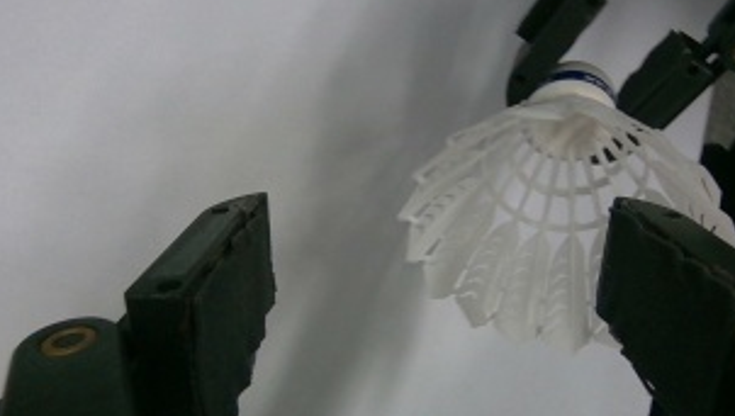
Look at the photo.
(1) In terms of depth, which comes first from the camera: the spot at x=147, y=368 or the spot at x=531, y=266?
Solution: the spot at x=147, y=368
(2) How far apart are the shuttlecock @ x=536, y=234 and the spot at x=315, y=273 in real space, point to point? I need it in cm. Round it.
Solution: 9 cm
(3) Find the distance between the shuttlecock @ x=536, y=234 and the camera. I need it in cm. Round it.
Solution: 14 cm
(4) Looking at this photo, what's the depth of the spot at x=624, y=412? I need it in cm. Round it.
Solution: 20 cm
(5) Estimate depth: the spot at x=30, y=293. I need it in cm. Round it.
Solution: 18 cm
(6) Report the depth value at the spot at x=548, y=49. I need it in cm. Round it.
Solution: 14 cm
